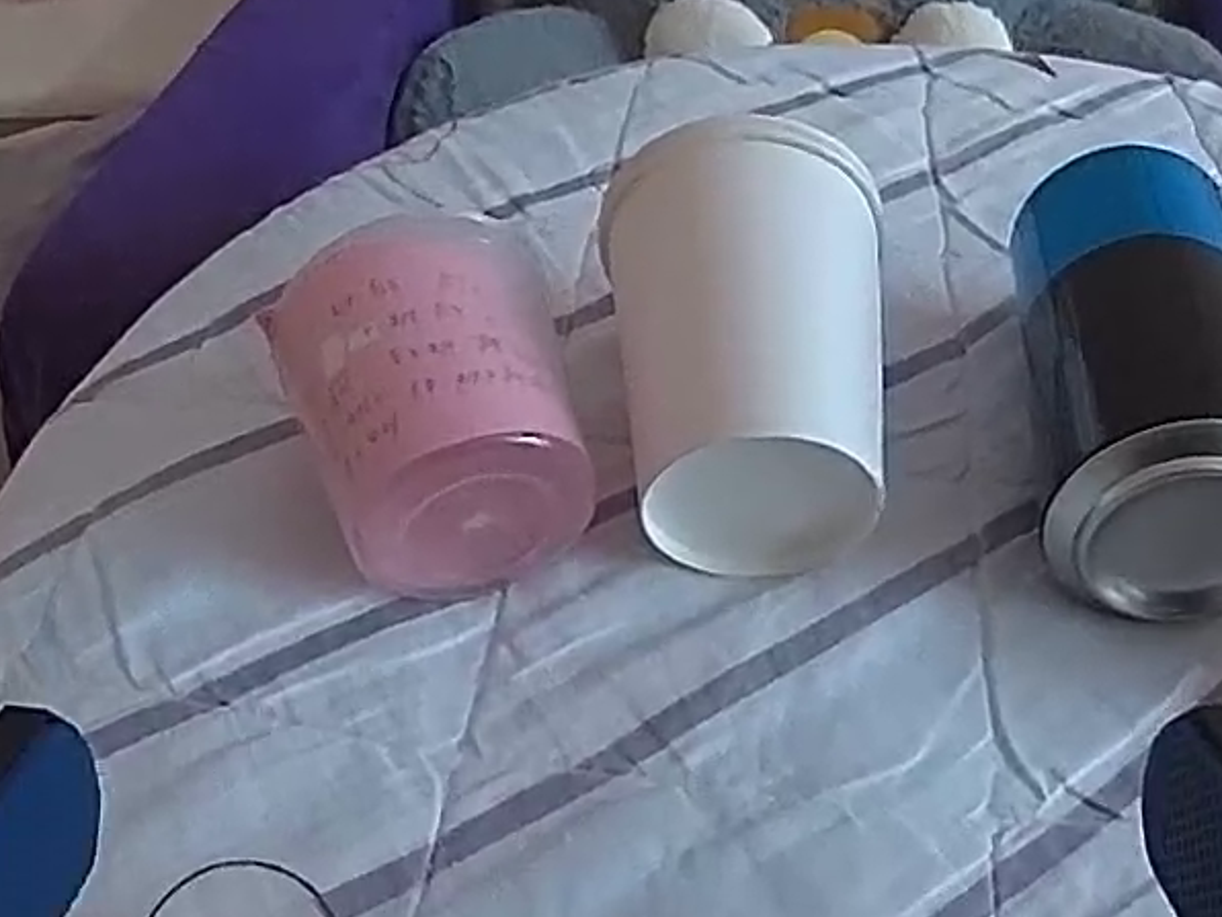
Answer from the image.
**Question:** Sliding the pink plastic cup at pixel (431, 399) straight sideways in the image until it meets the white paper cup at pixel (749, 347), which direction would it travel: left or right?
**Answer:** right

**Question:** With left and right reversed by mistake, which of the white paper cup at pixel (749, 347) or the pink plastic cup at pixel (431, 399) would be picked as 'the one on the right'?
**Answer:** the pink plastic cup

